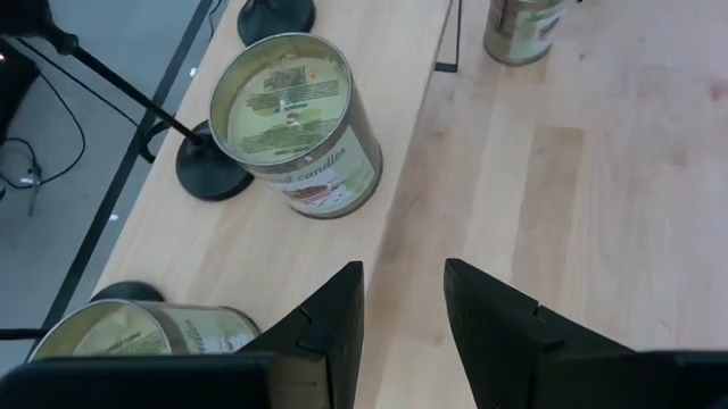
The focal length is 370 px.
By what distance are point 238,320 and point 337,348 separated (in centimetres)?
18.1

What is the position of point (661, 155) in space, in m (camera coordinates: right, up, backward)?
(0.293, 0.054, -0.363)

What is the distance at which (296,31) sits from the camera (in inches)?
11.80

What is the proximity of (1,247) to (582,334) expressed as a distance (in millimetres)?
2200

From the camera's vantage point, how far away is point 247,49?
193mm

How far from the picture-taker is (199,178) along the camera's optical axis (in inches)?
10.51

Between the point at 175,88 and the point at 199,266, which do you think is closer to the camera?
the point at 199,266

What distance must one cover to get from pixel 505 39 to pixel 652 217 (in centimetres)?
23.2

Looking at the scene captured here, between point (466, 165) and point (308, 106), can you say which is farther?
point (466, 165)

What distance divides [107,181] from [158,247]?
5.296 feet

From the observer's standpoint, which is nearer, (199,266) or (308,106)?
(308,106)

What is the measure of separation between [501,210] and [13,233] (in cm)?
205.4

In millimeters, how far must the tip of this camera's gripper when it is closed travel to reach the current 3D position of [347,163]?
104

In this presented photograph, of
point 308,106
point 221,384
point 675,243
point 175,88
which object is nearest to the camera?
point 221,384

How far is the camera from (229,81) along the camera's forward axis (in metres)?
0.196

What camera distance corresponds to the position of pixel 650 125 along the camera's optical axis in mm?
374

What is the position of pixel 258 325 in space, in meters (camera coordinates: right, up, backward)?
(-0.069, -0.074, -0.234)

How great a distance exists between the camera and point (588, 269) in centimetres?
34.3

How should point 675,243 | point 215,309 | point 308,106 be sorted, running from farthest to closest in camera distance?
point 675,243 → point 215,309 → point 308,106

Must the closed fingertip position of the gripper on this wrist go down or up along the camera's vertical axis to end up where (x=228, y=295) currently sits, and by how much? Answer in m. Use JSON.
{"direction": "down", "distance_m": 0.039}

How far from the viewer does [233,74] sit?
19.6 cm

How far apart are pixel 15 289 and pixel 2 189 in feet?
1.664

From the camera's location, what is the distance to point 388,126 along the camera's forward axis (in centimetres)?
26.6

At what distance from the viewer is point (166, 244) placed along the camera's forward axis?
0.265 meters

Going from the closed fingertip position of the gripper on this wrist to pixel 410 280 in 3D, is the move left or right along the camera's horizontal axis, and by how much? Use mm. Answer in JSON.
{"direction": "right", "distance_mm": 33}

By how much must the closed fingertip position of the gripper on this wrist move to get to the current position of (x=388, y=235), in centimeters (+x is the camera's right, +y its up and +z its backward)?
(1.2, -0.9, -28.1)

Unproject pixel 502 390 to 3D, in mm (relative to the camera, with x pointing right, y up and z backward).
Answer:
(26, -35, -71)
